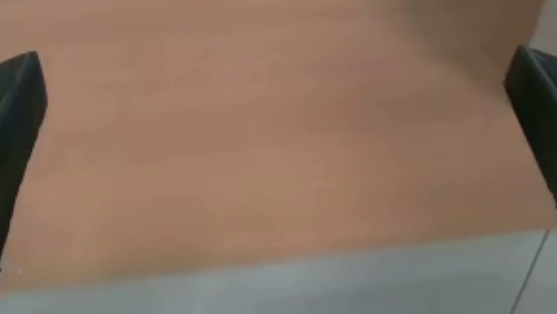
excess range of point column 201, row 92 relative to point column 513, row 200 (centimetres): 6.8
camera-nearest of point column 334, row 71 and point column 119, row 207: point column 119, row 207
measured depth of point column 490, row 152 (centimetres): 44.2
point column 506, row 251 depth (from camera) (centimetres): 44.0
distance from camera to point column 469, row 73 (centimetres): 50.6
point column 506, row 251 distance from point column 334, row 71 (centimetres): 18.2
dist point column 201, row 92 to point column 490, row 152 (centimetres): 21.4
